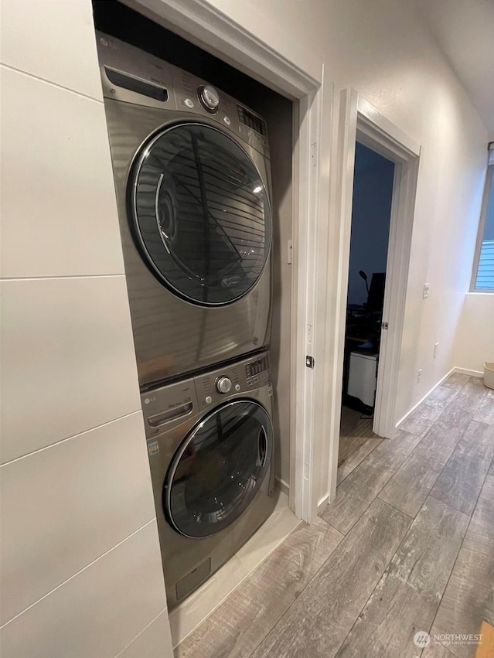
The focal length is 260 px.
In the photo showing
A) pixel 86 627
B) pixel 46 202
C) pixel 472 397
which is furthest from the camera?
pixel 472 397

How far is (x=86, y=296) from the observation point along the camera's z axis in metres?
0.52

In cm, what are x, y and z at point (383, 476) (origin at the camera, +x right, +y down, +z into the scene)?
(86, 93, 164)

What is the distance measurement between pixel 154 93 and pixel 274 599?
1.77m

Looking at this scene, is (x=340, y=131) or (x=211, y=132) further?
(x=340, y=131)

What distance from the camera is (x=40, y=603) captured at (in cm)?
54

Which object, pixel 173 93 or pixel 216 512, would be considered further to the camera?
pixel 216 512

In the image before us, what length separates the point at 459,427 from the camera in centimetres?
212

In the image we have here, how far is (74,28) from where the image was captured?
0.46 metres

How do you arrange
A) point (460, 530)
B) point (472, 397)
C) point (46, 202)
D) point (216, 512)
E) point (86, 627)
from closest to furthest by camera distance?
point (46, 202)
point (86, 627)
point (216, 512)
point (460, 530)
point (472, 397)

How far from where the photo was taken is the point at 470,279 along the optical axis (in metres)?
3.09

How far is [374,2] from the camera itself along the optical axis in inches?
41.6

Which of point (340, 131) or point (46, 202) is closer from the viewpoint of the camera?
point (46, 202)

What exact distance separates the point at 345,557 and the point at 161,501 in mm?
924

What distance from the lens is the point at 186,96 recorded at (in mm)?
752

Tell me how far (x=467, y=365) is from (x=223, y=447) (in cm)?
346

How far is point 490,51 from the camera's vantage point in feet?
5.36

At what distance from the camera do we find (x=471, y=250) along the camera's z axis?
9.66ft

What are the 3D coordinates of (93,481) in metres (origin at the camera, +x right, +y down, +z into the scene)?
(-0.34, 0.33, 0.57)

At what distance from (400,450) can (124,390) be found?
6.62 feet

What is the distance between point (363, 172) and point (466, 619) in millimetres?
3302

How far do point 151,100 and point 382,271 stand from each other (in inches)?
104

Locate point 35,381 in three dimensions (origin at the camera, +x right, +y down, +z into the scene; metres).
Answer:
(-0.38, 0.10, 0.47)
